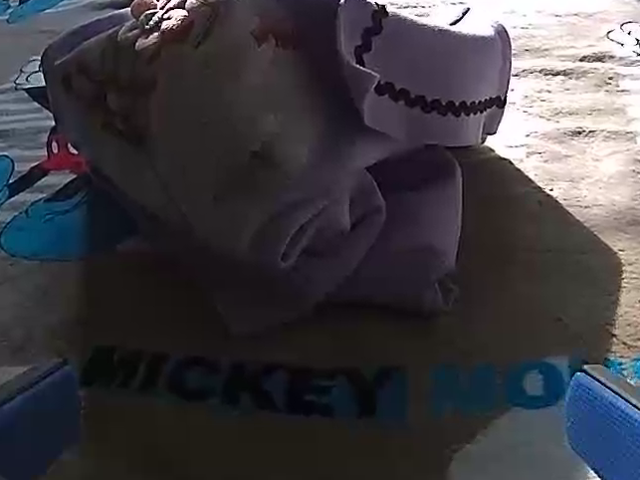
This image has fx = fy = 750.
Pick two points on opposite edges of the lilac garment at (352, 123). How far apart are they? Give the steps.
Physical span ≈ 25.0 cm
Edges: (141, 224), (508, 49)
Span in pixels = sqrt((508 - 141)^2 + (224 - 49)^2) = 407 px
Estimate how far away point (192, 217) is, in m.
0.382
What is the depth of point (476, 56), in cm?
42.5
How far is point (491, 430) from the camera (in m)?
0.314
